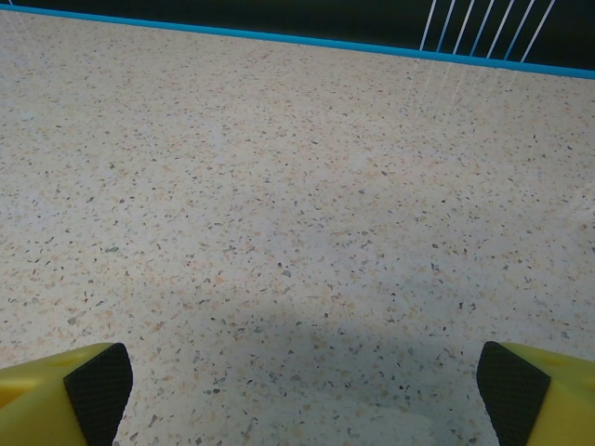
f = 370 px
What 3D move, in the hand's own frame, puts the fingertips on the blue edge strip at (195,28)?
left by 118 millimeters, then up by 93 millimeters, then forward by 390 millimeters

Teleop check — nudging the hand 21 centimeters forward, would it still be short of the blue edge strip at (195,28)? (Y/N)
Y

